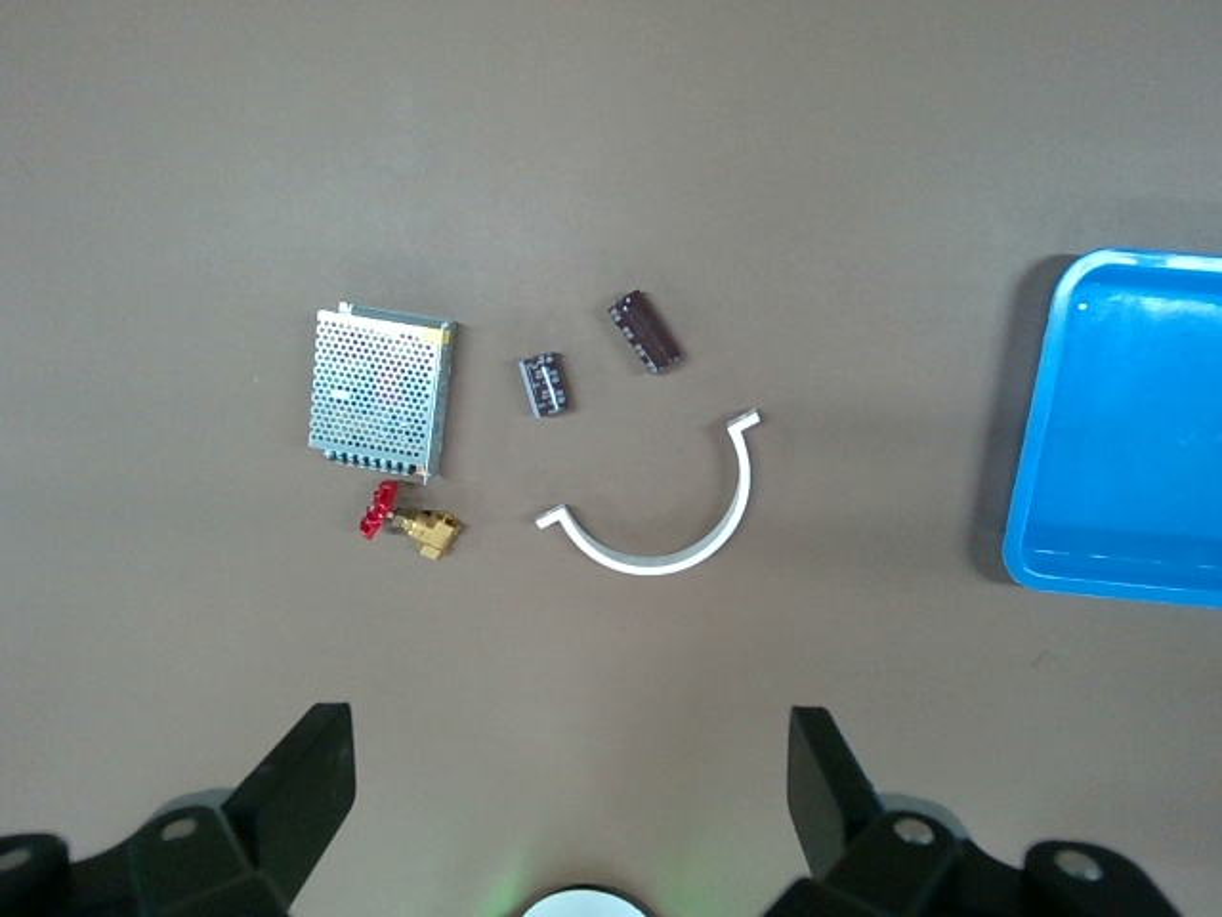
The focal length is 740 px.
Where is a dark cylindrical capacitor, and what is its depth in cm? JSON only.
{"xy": [644, 331], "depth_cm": 57.5}
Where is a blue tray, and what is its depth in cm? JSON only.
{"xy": [1129, 553], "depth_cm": 60.4}
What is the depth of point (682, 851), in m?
0.687
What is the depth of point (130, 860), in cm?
9.9
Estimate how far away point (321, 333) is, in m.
0.570
